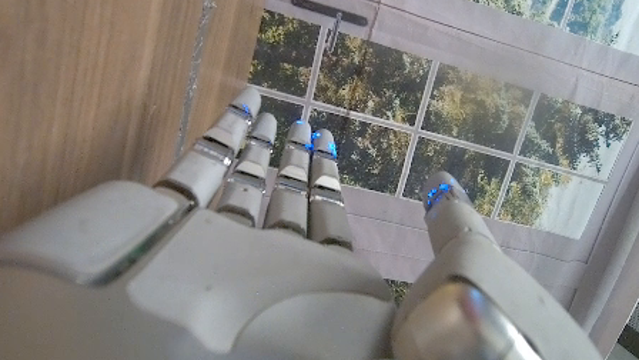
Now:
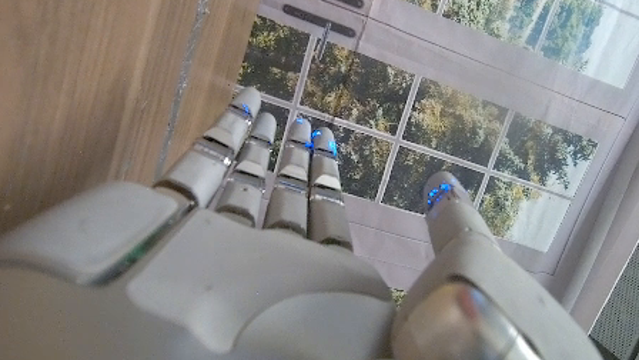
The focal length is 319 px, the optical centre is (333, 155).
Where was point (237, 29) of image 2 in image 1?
[245, 25]
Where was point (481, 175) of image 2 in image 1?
[506, 162]
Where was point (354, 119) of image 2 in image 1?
[370, 111]
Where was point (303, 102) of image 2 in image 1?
[316, 97]
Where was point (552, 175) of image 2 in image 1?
[583, 157]
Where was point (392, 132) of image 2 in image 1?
[411, 122]
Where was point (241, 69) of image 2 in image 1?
[252, 67]
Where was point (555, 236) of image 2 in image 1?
[588, 222]
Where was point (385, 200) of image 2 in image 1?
[406, 194]
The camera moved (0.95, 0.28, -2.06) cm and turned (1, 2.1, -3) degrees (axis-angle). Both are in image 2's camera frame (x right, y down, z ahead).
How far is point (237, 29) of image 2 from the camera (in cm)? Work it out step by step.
In image 1: (245, 25)
Lens distortion: small, but non-square pixels can throw off triangulation
Depth ≈ 42.6 cm
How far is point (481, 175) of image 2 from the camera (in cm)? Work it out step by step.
In image 1: (506, 162)
Lens distortion: small
With the camera's turn undone = (506, 162) rotated by (-1, -2.1, 3) degrees = (491, 176)
Parallax in x = 491 - 481 = 10 px
Pixels from centre = 491 - 333 = 158 px
Depth = (focal length * move right - pixels from centre * move ahead) / parallax = (319 * 0.95 - 158 * (-2.06)) / 10 = (303.05 - (-325.48)) / 10 = 628.53 / 10 = 62.9 cm
